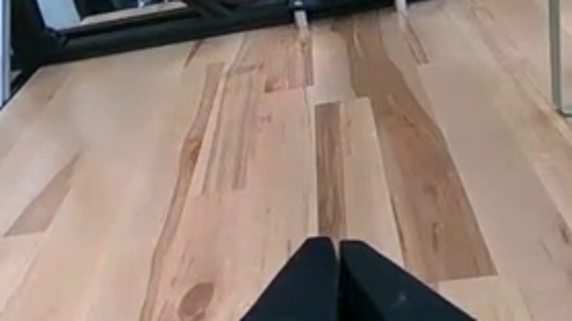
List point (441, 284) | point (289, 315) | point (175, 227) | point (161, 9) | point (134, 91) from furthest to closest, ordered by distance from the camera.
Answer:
point (161, 9)
point (134, 91)
point (175, 227)
point (441, 284)
point (289, 315)

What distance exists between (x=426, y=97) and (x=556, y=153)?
12.9 cm

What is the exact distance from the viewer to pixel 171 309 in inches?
14.08

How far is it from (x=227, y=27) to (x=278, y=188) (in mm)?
364

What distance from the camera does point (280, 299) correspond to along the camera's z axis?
0.267ft

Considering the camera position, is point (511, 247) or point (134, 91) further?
point (134, 91)

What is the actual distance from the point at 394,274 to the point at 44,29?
758 millimetres

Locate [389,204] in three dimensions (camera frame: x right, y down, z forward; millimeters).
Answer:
(63, 27, 407)

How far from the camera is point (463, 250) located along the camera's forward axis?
35.7cm

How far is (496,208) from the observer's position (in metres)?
0.383

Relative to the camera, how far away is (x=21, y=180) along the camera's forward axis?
20.96 inches

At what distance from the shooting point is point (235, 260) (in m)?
0.386

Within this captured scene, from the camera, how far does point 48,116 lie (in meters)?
0.646

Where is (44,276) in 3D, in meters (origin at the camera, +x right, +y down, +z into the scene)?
(-0.147, 0.071, 0.407)

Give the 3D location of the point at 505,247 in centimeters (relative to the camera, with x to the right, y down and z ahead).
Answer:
(11.5, 4.6, 35.1)

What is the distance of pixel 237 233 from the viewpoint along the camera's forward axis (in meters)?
0.410

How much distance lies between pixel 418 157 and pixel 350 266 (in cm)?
36.2

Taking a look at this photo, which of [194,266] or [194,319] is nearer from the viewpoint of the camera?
[194,319]

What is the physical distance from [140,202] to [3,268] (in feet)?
0.318

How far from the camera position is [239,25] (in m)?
0.761

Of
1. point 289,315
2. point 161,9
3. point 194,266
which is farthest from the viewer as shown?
point 161,9

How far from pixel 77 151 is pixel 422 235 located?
31.6 centimetres
